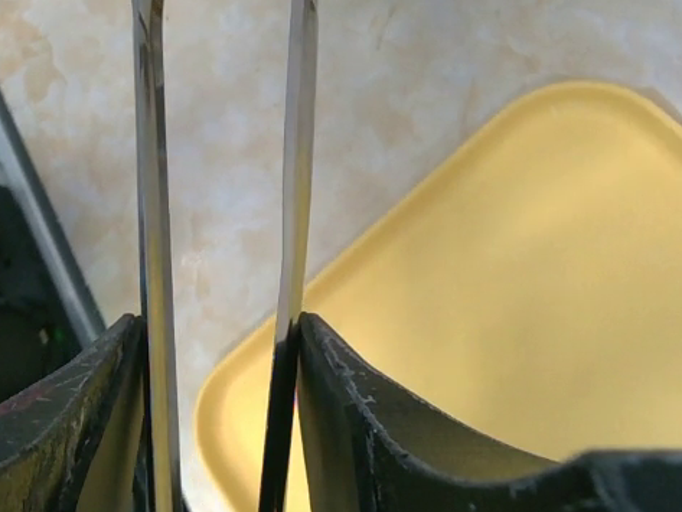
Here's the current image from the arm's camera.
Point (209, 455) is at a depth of 0.271m.
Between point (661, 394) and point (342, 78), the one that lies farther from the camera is point (342, 78).
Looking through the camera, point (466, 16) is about 0.259m away.
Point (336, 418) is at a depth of 0.095m.
